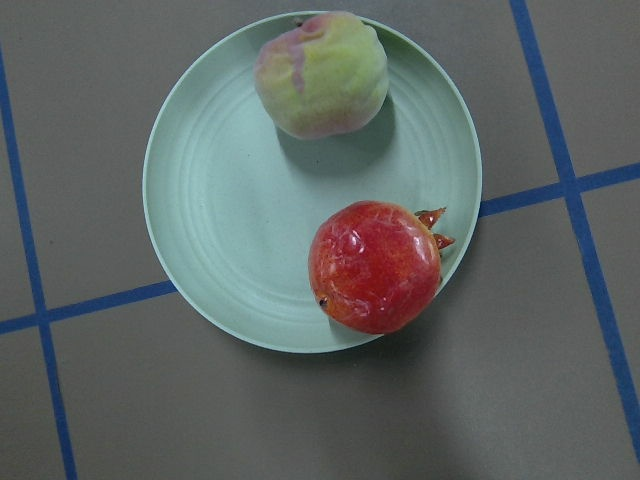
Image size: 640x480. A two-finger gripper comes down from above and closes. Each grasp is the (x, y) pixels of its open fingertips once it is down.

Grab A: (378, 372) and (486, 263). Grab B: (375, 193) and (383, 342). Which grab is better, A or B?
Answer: B

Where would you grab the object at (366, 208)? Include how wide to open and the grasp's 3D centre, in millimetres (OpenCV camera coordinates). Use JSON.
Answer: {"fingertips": [[334, 203], [413, 332]], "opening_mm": 90, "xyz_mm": [32, 17, 276]}

